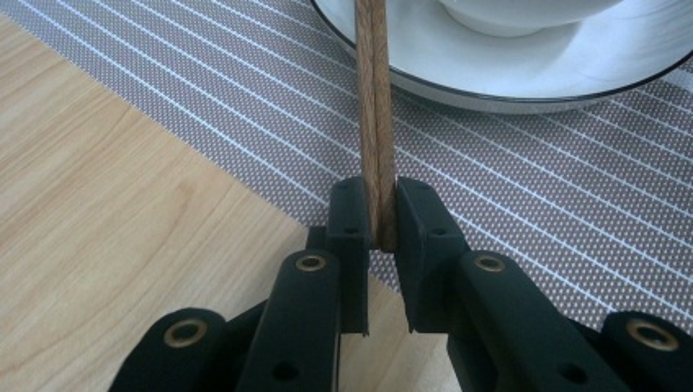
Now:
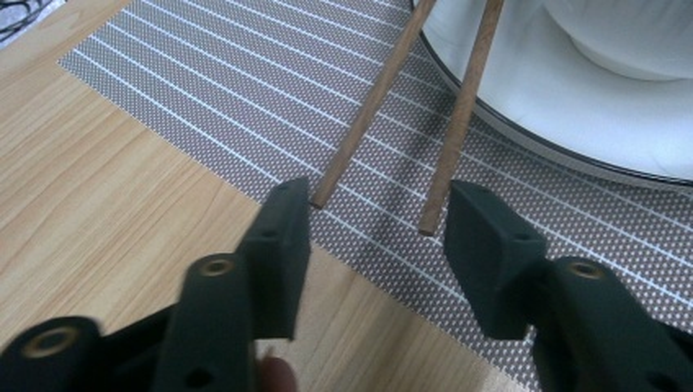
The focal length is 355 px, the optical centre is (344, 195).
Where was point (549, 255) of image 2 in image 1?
[398, 169]
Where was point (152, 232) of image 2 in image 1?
[58, 146]
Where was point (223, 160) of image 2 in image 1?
[133, 89]
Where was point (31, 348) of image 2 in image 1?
on the gripper
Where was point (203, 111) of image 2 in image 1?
[121, 48]
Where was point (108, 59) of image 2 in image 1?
out of view
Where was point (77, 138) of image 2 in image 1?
out of view
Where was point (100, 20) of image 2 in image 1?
out of view
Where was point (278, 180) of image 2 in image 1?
[180, 106]
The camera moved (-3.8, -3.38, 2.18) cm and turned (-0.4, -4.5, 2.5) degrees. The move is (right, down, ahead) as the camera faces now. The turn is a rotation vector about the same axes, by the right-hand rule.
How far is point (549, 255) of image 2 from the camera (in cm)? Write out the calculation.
Match in image 1: (398, 169)
Lens distortion: small
With the camera's turn undone = (398, 169) rotated by (0.4, 4.5, -2.5) degrees = (426, 163)
Disparity in x = 426 - 549 = -123 px
Pixels from centre = 426 - 344 = 82 px
Depth = (focal length * move right - pixels from centre * move ahead) / disparity = (355 * (-3.8) - 82 * 2.18) / (-123) = (-1349 - 178.76) / (-123) = -1527.76 / (-123) = 12.4 cm
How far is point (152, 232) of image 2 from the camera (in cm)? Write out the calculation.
Match in image 1: (58, 146)
Lens distortion: small
With the camera's turn undone = (58, 146) rotated by (0.4, 4.5, -2.5) degrees = (99, 158)
Disparity in y = 158 - 232 = -74 px
Pixels from centre = 158 - 195 = -37 px
Depth = (focal length * move down - pixels from centre * move ahead) / disparity = (355 * (-3.38) - (-37) * 2.18) / (-74) = (-1199.9 - (-80.66)) / (-74) = -1119.24 / (-74) = 15.1 cm
